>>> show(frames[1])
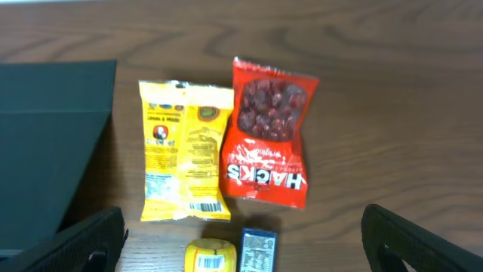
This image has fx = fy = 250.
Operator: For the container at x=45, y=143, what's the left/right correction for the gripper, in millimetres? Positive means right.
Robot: -251
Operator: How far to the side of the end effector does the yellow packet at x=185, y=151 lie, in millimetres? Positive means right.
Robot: -63
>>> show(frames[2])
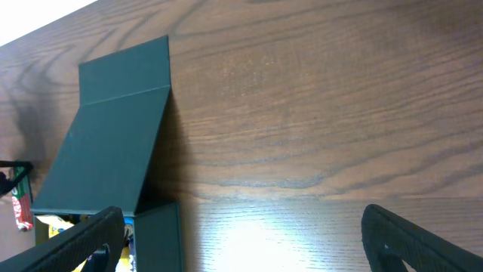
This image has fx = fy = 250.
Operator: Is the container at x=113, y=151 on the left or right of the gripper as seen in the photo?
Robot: left
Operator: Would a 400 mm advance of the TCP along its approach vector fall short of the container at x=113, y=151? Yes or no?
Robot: no
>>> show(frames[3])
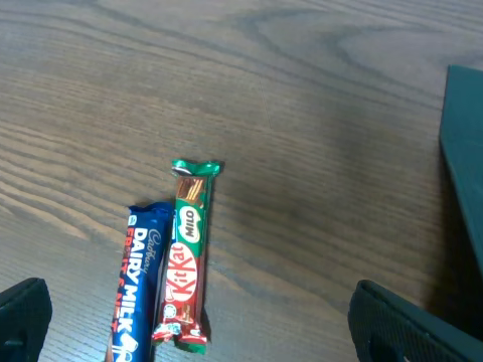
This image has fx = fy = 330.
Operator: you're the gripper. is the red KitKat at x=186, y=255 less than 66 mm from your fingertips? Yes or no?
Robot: no
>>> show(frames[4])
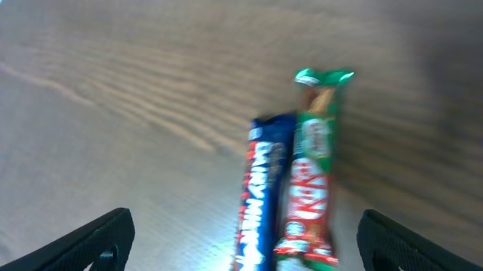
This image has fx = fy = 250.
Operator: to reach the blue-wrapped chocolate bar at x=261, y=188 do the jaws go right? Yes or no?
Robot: yes
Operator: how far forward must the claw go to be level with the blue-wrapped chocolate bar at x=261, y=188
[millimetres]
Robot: 69
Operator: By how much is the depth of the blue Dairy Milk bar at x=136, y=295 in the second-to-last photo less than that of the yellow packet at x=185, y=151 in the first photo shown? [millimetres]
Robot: 52
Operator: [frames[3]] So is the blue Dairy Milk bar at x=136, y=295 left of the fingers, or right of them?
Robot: left
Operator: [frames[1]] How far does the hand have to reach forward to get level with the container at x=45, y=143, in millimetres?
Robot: 206
